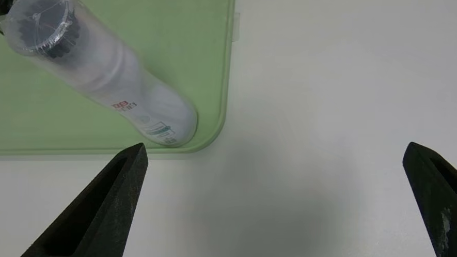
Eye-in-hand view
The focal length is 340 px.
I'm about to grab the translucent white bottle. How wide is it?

36 mm wide.

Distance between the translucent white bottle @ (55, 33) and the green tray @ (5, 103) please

261 mm or so.

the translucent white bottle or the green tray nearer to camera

It's the translucent white bottle.

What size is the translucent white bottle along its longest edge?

Roughly 143 mm.

